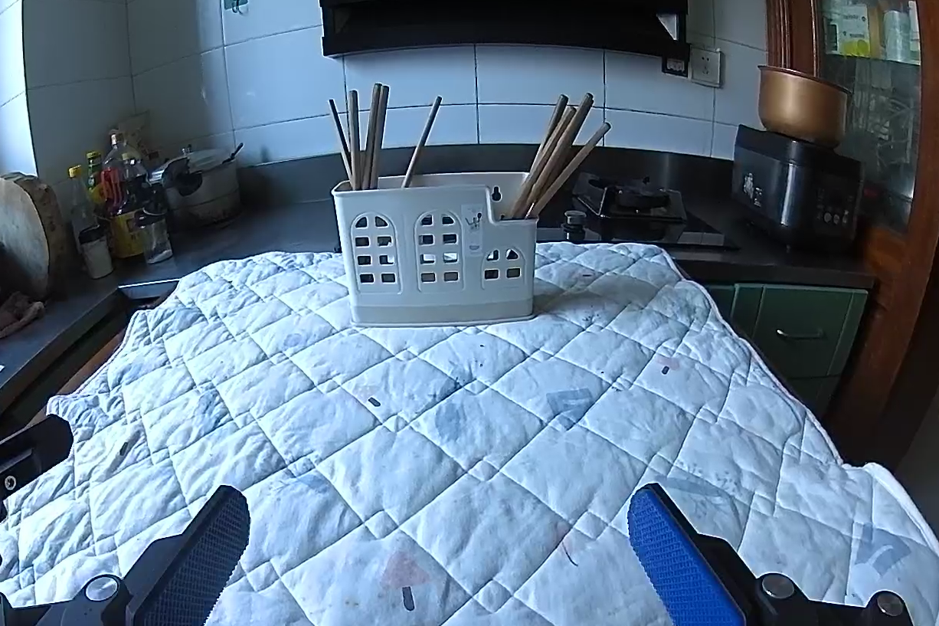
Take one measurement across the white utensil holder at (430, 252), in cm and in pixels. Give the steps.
Physical size ≈ 18.7 cm
Edge pixels: (343, 253), (534, 245)
Apparent size = √((534 - 343)² + (253 - 245)²) = 191 px
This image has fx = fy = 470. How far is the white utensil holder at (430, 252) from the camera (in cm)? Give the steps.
Depth = focal length · physical size / apparent size = 470 · 18.7 / 191 = 46.0 cm
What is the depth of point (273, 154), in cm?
113.3
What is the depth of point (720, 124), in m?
1.010
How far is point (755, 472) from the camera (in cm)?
27.0
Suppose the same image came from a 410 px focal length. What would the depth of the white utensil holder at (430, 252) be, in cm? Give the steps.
Depth = focal length · physical size / apparent size = 410 · 18.7 / 191 = 40.1 cm
